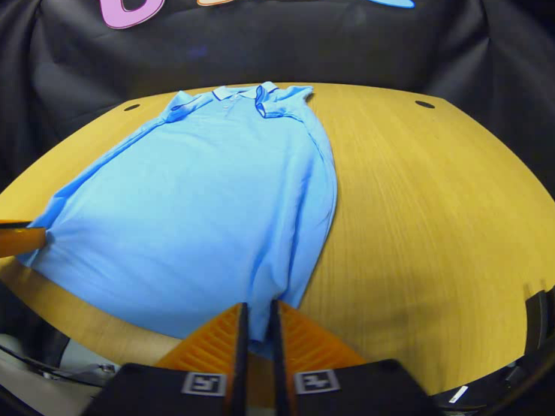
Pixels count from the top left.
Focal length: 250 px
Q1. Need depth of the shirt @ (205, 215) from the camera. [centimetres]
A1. 21.6cm.

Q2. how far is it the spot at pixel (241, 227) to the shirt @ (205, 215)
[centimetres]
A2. 3.9cm.

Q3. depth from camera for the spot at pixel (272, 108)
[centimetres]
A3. 40.6cm.

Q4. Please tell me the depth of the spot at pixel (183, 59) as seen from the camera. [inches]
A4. 22.3in.

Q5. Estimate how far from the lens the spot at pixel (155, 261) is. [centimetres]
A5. 17.6cm.

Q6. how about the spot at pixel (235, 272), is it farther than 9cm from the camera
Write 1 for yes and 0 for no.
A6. 1

